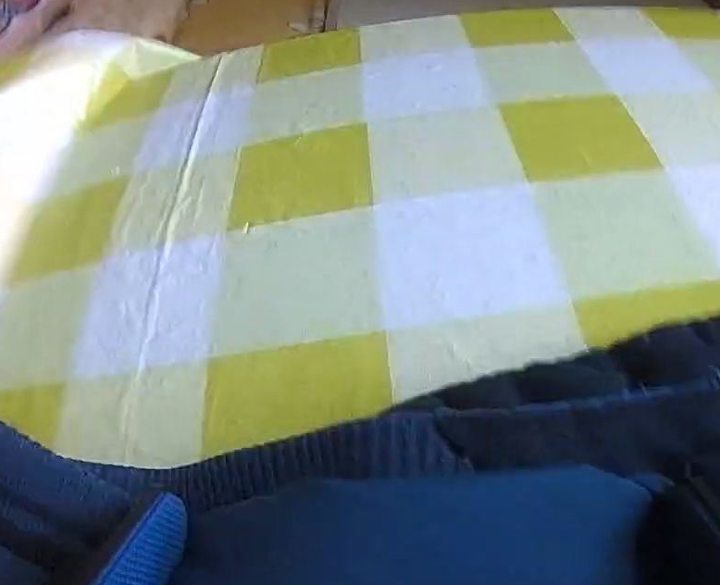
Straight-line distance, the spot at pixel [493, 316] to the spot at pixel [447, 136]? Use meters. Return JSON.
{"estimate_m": 0.089}

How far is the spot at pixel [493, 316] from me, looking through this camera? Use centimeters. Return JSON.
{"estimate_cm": 15.7}

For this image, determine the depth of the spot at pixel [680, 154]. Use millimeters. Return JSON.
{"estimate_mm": 189}

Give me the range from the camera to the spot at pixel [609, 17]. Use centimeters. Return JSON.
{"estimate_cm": 26.9}

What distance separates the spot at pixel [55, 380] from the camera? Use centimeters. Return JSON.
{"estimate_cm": 18.2}

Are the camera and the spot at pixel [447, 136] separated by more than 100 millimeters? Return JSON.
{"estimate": true}

